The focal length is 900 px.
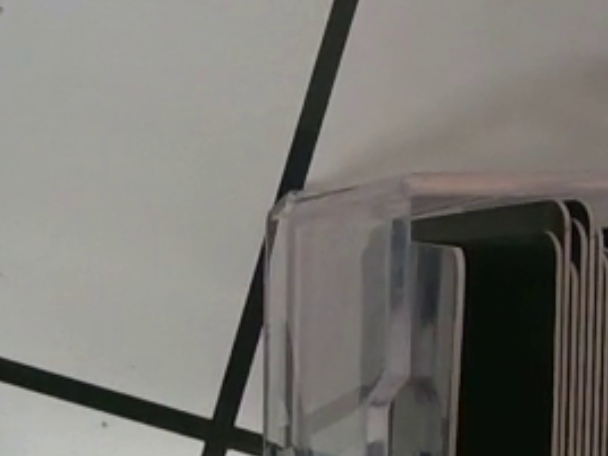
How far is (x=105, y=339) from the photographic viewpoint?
150 mm

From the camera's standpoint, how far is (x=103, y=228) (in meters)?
0.152

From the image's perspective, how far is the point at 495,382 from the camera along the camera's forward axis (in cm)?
9.4

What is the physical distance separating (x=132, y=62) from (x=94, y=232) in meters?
0.029

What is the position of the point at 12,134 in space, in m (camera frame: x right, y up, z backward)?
(-0.048, 0.015, -0.153)

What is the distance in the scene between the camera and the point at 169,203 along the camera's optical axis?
0.152 meters

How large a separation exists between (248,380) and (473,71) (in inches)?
2.50

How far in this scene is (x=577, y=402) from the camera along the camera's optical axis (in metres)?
0.090

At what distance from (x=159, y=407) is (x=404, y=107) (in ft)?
0.212

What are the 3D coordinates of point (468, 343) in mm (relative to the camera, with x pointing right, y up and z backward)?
(18, -13, -96)

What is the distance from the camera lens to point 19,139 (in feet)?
0.502

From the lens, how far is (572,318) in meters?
0.091

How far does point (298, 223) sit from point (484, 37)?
1.72 inches

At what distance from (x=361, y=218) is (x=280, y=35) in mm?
33

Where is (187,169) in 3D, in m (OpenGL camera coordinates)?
(-0.019, 0.009, -0.152)

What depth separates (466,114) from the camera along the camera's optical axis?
0.151 meters

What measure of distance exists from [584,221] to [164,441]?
8.5cm

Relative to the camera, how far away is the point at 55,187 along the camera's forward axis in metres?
0.152
